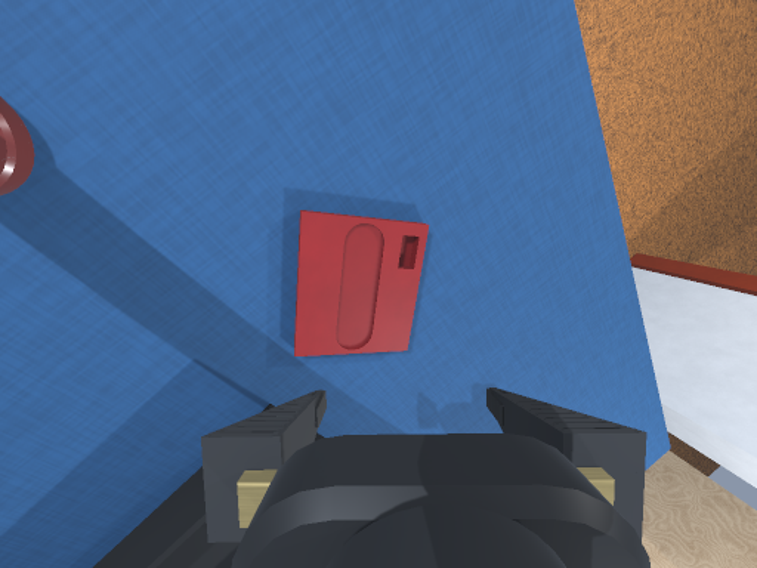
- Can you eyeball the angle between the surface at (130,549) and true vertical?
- 0 degrees
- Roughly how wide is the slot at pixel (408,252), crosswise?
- 0.8 in
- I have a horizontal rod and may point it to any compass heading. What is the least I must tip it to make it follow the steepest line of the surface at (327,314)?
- 0 degrees
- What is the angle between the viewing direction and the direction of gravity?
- 26 degrees
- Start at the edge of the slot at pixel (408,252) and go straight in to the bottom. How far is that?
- 0.6 in
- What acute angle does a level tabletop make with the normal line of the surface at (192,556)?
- 90 degrees
